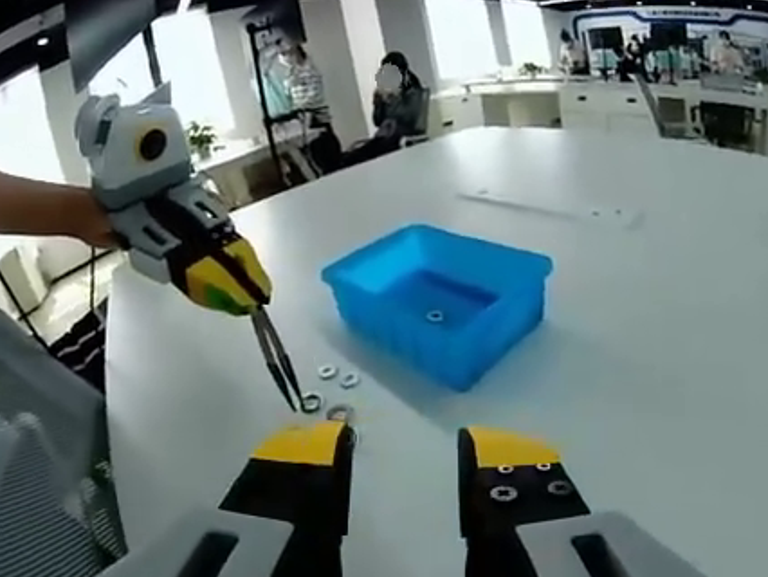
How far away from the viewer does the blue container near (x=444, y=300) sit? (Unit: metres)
0.351

